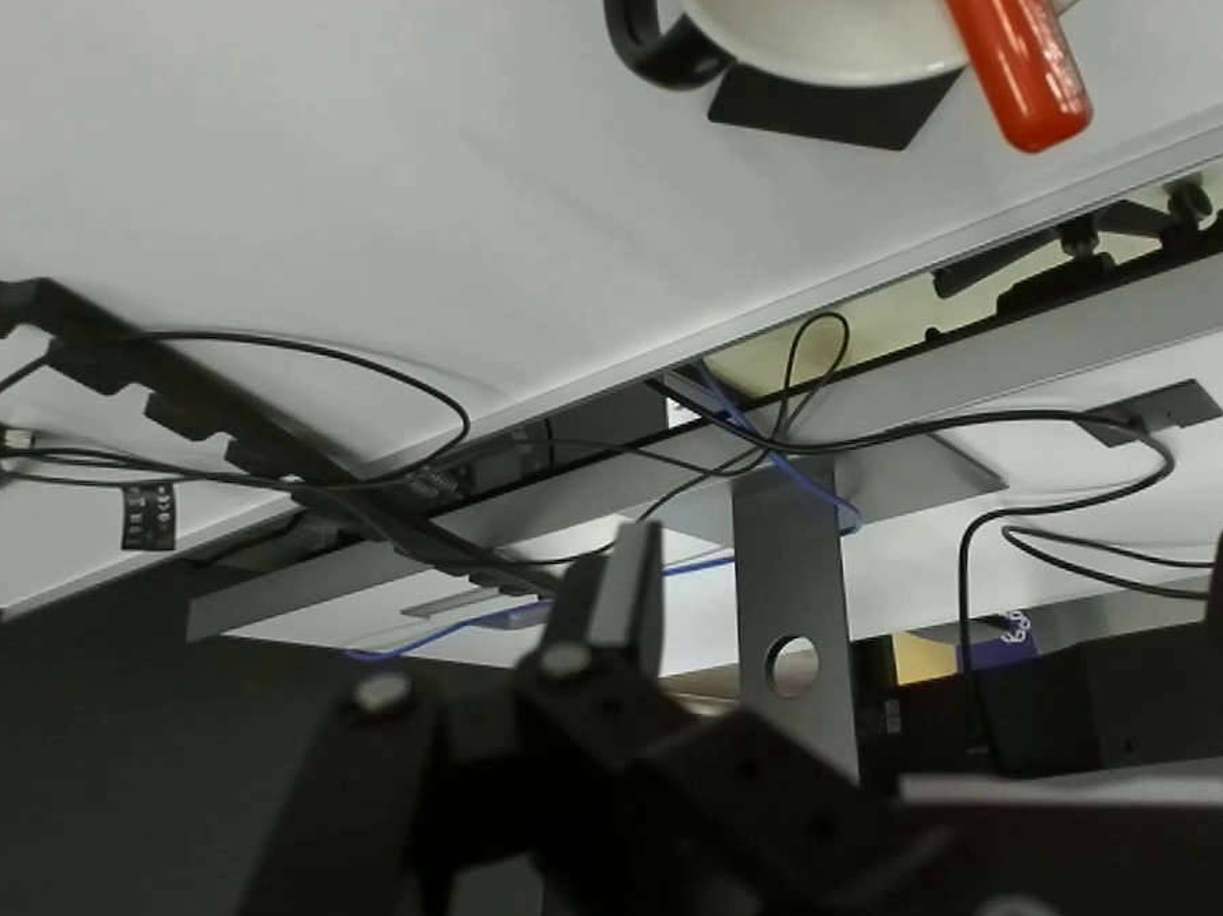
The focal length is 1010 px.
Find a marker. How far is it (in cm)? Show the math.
Pixel: (1009, 48)
Endpoints: (966, 54), (1056, 16)
Apparent span = √((1056 - 966)² + (54 - 16)²) = 98 px
True span ≈ 1.8 cm
Depth = focal length × true span / apparent span = 1010 × 1.8 / 98 = 18.6 cm
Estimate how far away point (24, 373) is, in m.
0.49
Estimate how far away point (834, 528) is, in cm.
65.8
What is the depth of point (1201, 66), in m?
0.35
